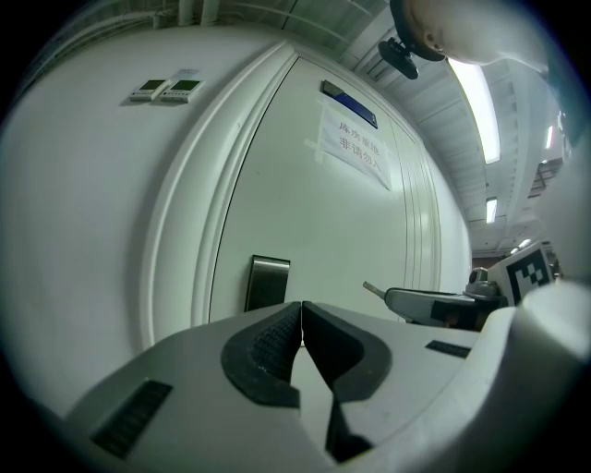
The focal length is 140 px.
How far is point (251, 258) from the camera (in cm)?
23.0
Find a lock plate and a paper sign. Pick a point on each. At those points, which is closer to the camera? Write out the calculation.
Lock plate: at (267, 282), depth ≈ 22.6 cm
Paper sign: at (355, 143), depth ≈ 38.1 cm
Comparison: 22.6 < 38.1
Answer: lock plate
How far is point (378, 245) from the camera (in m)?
0.365
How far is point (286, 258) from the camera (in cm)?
25.5
